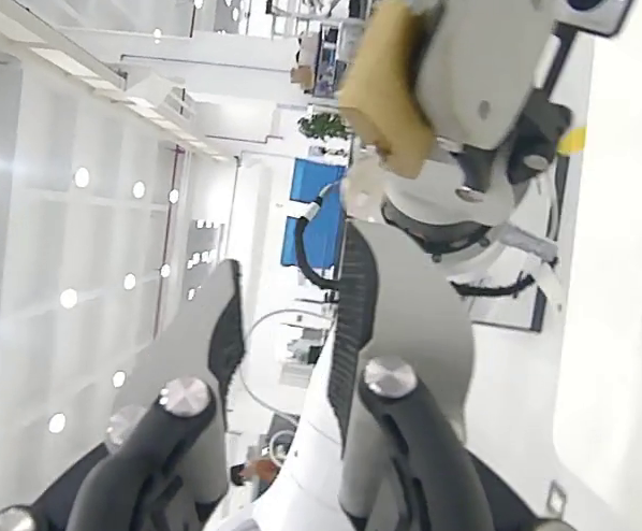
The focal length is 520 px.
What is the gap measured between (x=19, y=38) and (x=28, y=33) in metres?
0.109

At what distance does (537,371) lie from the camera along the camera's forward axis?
2.129m

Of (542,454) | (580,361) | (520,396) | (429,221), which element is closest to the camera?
(429,221)

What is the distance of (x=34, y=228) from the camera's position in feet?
13.480

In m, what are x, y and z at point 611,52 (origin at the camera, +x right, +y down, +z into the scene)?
(0.286, -0.210, 0.521)

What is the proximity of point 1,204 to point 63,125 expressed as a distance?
98.9cm

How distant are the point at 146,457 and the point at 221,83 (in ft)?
17.037

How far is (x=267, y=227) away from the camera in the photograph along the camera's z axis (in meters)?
6.131

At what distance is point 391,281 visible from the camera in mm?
103

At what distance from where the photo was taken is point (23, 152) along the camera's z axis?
3.875m

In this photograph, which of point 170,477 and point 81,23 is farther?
point 81,23

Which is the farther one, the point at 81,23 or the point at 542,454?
the point at 81,23

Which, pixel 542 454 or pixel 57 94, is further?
pixel 57 94

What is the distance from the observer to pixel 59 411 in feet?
15.318

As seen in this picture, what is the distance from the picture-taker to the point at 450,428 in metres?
0.082

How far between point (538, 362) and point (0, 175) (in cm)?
381.7

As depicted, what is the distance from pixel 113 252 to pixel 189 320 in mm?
5698

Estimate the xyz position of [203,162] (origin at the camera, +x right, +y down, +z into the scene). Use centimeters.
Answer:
(-140.6, -133.5, 634.0)

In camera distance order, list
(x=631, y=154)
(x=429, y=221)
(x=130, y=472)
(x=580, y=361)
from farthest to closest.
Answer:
(x=580, y=361) → (x=631, y=154) → (x=429, y=221) → (x=130, y=472)

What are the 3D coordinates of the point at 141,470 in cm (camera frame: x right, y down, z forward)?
(-2.6, 3.0, 7.3)

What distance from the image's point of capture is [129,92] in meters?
4.668

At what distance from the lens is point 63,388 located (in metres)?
4.773

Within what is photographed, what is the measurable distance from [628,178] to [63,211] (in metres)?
4.704
